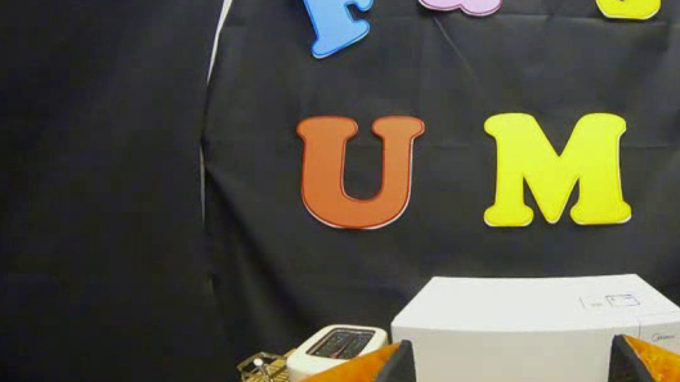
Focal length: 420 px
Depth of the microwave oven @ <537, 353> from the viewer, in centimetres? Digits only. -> 43.2
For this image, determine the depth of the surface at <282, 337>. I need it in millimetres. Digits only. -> 1008
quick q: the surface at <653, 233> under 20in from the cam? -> no
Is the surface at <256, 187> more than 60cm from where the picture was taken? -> yes
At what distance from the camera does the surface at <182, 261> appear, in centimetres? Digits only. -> 93.5
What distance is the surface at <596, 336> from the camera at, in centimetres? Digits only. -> 40.2
